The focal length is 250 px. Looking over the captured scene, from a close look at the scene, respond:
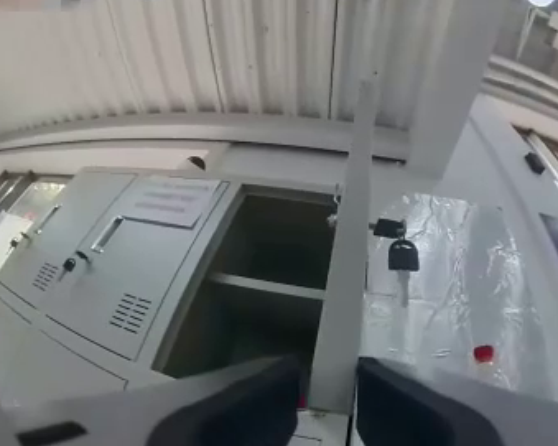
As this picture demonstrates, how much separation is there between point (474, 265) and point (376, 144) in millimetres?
1002

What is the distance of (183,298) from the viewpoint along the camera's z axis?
1.321 feet

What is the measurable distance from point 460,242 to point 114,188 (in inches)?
34.29

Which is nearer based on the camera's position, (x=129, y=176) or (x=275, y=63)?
(x=129, y=176)

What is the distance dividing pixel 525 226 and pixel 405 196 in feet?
3.155

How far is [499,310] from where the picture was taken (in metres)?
0.350

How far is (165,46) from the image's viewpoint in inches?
53.10

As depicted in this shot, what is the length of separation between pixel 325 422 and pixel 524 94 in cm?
382.1

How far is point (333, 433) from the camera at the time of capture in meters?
0.226

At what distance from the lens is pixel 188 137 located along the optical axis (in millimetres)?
1623

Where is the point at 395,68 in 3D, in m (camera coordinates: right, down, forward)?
(0.576, -0.831, 1.107)

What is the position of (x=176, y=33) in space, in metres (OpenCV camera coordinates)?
(-0.633, -1.102, 1.276)

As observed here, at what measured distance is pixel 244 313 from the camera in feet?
1.722

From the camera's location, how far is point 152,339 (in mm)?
350

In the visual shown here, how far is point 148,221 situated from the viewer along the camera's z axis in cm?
52.2

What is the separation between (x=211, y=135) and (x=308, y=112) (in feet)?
2.035

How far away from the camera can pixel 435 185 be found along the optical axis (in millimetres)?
1139

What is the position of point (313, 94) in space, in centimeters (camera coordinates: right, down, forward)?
(18.0, -75.0, 136.6)

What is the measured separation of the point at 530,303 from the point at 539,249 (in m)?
0.829

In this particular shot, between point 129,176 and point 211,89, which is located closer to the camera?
point 129,176

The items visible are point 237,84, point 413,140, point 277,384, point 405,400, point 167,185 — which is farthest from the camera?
point 237,84

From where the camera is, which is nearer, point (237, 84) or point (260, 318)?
point (260, 318)

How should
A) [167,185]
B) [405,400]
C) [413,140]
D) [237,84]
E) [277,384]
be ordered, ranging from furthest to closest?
[237,84] > [413,140] > [167,185] > [277,384] > [405,400]
